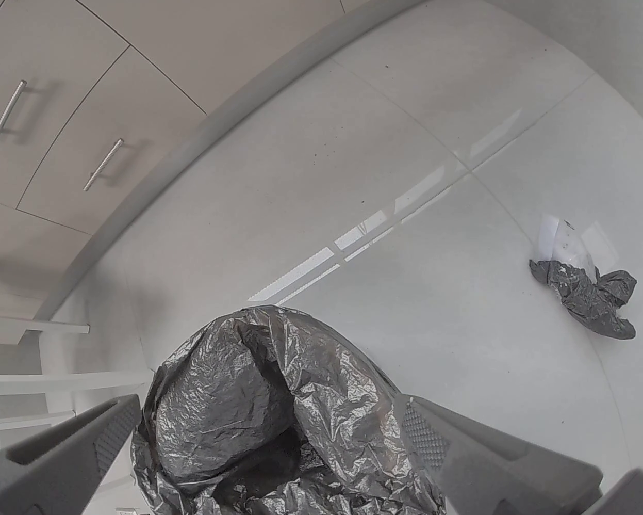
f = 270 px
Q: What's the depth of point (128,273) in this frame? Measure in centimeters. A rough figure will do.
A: Around 63 cm.
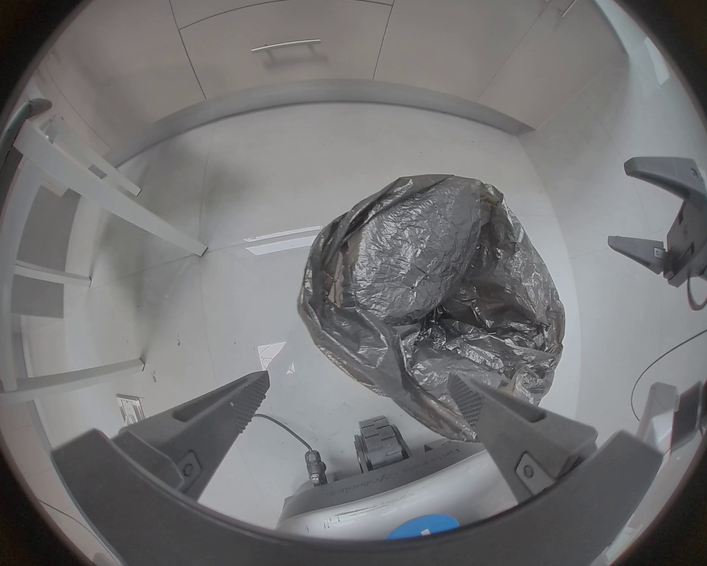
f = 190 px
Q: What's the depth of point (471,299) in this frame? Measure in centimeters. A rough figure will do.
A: Around 24 cm.
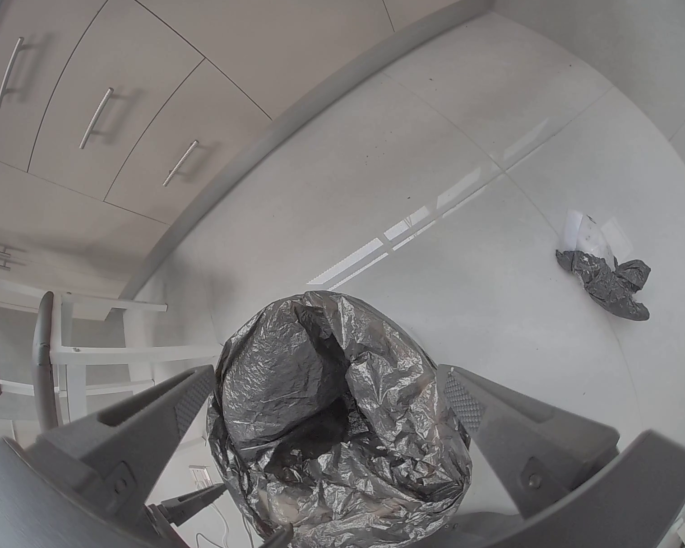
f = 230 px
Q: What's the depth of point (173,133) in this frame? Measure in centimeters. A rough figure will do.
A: Around 39 cm.
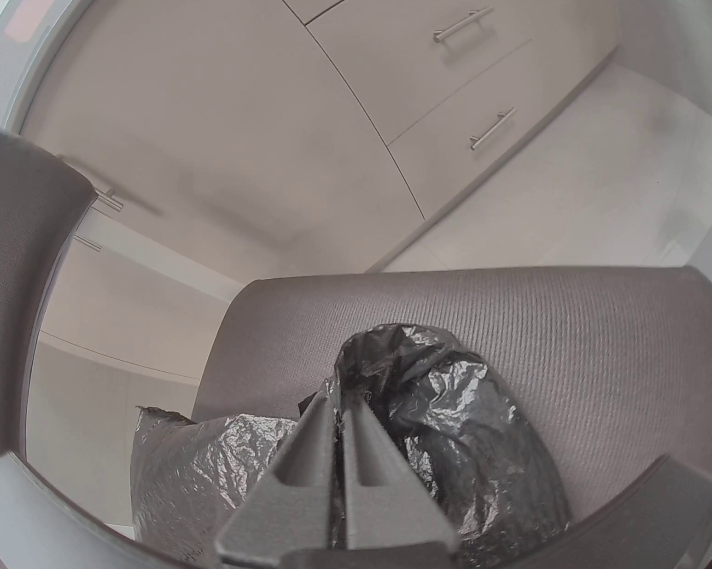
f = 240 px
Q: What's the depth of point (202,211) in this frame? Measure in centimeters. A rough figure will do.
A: Around 30 cm.
